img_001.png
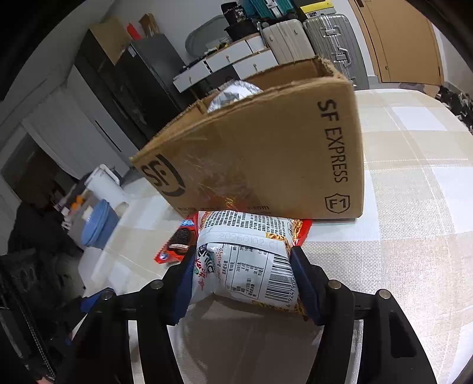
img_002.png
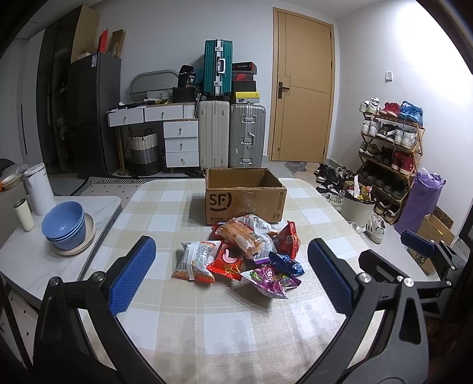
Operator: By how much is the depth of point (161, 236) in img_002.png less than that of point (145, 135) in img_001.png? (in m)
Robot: 1.992
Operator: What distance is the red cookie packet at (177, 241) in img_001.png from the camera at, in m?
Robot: 0.174
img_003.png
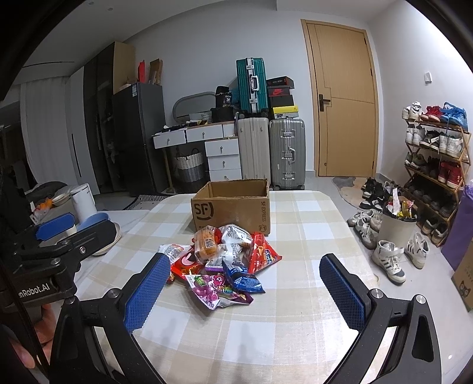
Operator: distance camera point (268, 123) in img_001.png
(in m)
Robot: 0.094
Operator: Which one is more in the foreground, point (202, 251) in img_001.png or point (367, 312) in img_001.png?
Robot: point (367, 312) in img_001.png
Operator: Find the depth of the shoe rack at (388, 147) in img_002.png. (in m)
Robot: 1.558
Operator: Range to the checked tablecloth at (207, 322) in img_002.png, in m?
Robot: 0.264
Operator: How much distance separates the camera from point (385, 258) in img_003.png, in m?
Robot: 0.842
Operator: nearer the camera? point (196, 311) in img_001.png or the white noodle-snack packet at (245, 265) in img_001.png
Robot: white noodle-snack packet at (245, 265) in img_001.png
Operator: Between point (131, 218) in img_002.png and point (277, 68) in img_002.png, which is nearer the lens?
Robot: point (131, 218) in img_002.png
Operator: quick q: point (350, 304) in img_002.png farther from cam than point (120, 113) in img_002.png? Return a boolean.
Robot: false
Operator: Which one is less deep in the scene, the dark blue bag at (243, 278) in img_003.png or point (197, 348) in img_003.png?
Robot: point (197, 348) in img_003.png
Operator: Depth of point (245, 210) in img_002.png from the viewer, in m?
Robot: 0.536
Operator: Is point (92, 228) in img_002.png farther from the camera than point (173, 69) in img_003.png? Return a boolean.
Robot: false
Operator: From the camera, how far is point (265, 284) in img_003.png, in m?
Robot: 0.347
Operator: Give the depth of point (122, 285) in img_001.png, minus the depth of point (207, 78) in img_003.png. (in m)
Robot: -1.937
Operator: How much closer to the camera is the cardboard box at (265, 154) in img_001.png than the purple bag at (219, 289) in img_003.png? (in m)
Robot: 0.193
